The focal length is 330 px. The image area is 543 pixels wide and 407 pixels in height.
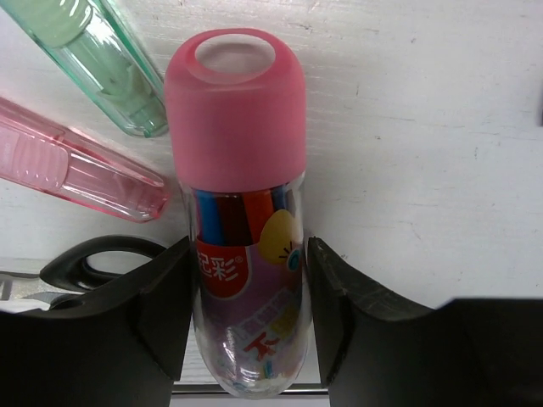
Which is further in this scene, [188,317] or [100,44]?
[188,317]

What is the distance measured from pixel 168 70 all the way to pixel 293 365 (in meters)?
0.122

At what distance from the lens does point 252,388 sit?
0.134 metres

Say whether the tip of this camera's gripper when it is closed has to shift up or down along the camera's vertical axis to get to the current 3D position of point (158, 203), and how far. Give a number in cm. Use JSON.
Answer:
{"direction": "up", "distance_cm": 1.8}

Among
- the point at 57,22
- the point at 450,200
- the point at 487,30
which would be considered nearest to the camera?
the point at 57,22

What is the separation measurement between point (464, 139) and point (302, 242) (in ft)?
0.258

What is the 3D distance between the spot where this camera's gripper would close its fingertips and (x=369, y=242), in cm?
5.5

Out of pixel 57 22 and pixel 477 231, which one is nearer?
pixel 57 22

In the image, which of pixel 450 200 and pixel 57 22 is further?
pixel 450 200

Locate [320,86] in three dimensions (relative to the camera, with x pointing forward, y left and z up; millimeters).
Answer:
(120, -20, 44)

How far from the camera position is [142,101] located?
10.9 centimetres

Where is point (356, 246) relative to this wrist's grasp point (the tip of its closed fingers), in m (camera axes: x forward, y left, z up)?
(0.008, -0.049, -0.002)

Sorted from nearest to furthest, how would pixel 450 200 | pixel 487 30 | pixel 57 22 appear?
pixel 57 22, pixel 487 30, pixel 450 200

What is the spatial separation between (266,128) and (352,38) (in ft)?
0.151

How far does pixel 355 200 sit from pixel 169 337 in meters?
0.092

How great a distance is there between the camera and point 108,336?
0.062 meters

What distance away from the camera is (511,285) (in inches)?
7.04

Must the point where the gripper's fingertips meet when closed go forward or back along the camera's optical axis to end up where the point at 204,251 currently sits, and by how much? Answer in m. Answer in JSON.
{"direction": "back", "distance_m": 0.031}

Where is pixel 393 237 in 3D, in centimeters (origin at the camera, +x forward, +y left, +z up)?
(15.7, -6.0, -1.5)

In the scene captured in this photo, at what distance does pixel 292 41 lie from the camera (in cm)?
11.2

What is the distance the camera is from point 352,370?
64 millimetres

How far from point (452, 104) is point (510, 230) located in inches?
3.00

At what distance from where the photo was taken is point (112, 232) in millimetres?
143

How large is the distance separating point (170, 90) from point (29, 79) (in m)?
0.052

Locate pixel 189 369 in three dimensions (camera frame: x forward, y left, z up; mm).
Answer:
(193, 44, -95)

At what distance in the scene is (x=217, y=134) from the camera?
3.95 inches

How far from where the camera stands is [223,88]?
0.095m
